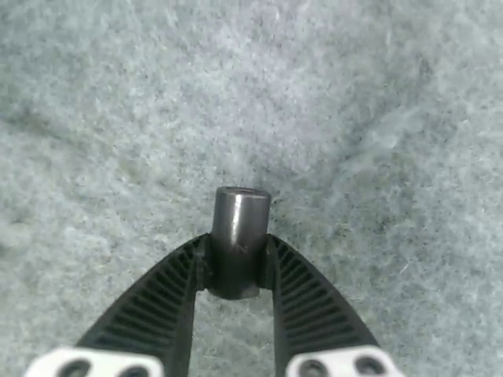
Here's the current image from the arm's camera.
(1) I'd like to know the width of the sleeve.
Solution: 19 mm
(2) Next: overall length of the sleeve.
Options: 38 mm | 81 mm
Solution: 38 mm
